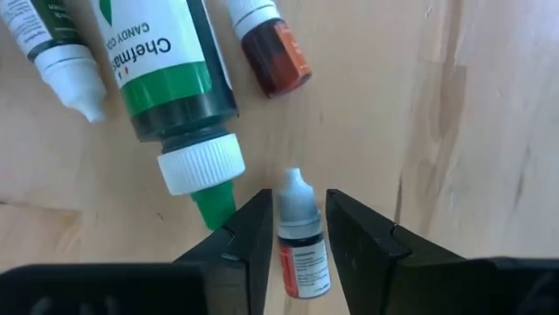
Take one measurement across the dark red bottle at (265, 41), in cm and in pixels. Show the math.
True size ~ 1.8 cm
Edges: (244, 53), (290, 29)
Size in the image = sqrt((290 - 244)**2 + (53 - 29)**2) = 52 px
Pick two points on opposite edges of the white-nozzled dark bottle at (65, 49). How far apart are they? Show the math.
True size ~ 1.7 cm
Edges: (36, 68), (81, 40)
Size in the image = sqrt((81 - 36)**2 + (68 - 40)**2) = 53 px
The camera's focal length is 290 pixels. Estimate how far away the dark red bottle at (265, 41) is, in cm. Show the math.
Depth = focal length * true size / size in the image = 290 * 1.8 / 52 = 10.0 cm
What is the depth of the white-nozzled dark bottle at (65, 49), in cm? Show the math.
Depth = focal length * true size / size in the image = 290 * 1.7 / 53 = 9.3 cm
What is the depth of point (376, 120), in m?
0.119
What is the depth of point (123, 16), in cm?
7.7
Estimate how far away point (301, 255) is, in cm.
10.0
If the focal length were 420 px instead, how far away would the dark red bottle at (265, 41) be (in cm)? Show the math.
Depth = focal length * true size / size in the image = 420 * 1.8 / 52 = 14.5 cm
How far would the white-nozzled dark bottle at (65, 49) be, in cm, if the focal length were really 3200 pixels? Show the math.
Depth = focal length * true size / size in the image = 3200 * 1.7 / 53 = 102.6 cm
